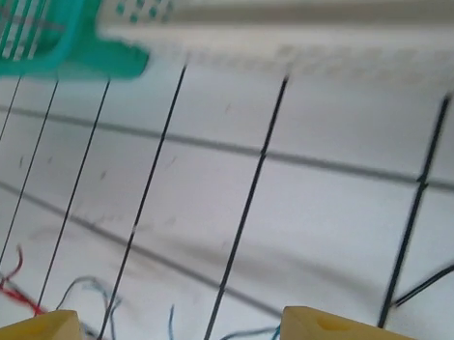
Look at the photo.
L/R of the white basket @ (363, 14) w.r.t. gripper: right
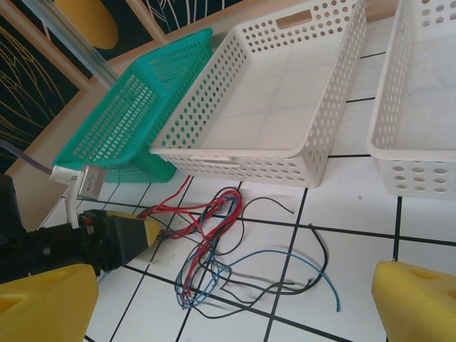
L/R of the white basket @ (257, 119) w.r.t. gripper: right
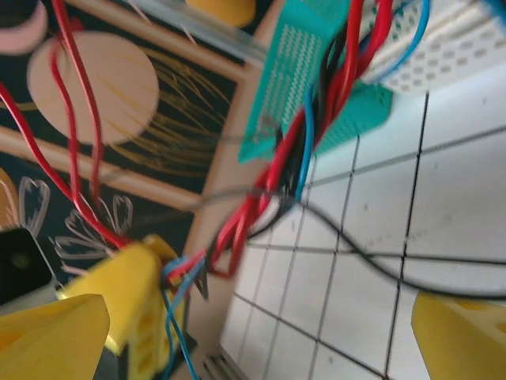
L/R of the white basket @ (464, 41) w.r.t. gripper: right
